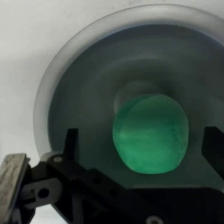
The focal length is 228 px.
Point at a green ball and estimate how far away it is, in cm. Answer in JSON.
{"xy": [151, 135], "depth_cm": 14.5}
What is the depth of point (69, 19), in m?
0.145
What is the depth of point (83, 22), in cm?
14.5
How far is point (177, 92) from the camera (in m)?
0.160
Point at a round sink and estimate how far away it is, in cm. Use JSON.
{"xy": [43, 102], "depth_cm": 16.2}
